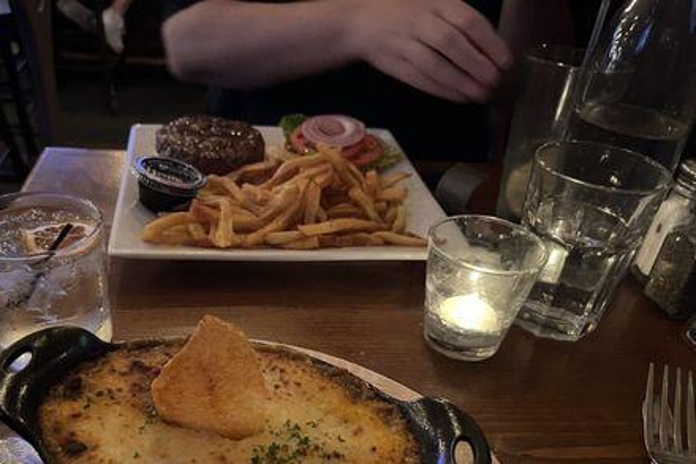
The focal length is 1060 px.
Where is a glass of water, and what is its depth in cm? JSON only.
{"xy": [586, 230], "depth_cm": 70.9}
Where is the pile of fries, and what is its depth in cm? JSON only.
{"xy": [291, 206], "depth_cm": 78.8}
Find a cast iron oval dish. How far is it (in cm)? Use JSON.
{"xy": [84, 347], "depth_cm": 54.7}
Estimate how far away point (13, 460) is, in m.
0.530
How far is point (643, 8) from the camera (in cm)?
77.2
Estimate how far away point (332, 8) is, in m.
0.961
